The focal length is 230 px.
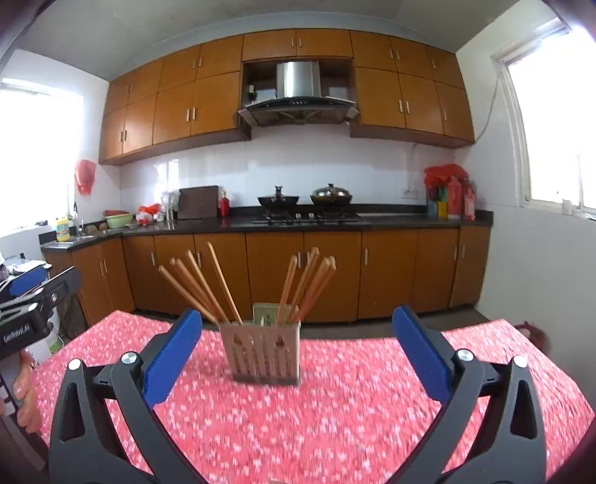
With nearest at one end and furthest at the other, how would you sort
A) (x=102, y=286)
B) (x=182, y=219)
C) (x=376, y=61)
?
1. (x=102, y=286)
2. (x=376, y=61)
3. (x=182, y=219)

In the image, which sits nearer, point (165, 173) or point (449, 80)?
point (449, 80)

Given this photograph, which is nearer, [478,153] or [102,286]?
[102,286]

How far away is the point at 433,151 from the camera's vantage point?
6.148 feet

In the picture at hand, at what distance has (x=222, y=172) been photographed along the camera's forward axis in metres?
2.01

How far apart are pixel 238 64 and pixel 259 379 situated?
207.6 centimetres

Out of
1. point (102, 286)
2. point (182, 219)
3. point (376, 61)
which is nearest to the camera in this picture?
point (102, 286)

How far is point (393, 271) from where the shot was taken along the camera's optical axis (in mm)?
1527

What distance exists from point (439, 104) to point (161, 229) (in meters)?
2.54

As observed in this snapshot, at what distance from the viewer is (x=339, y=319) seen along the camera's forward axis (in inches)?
64.06

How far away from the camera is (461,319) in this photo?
1480 mm

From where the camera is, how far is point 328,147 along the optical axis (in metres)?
1.93

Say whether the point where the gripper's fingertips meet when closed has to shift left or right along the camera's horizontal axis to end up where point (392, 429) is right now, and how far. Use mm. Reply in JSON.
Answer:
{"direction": "right", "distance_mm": 146}

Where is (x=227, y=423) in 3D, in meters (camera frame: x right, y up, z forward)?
(-0.112, -0.291, 0.271)

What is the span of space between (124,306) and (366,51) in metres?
3.02

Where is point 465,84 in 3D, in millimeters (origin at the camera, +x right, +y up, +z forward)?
(1606, 1510, 1349)

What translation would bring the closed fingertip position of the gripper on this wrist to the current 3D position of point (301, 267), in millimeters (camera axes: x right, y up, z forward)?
(28, -137, 1415)

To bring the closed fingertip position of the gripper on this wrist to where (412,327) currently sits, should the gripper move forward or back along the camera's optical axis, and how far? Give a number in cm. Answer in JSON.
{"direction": "back", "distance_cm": 4.2}

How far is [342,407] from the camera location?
0.31 m

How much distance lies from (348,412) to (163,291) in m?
1.79

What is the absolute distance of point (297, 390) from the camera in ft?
1.18

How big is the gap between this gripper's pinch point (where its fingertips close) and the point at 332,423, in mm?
297

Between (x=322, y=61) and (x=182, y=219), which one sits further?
(x=182, y=219)

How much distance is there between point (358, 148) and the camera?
192.1cm

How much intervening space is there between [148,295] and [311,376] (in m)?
1.83

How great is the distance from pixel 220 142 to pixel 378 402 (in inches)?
85.15

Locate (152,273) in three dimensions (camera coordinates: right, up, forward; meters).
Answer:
(-1.187, -0.257, 1.604)
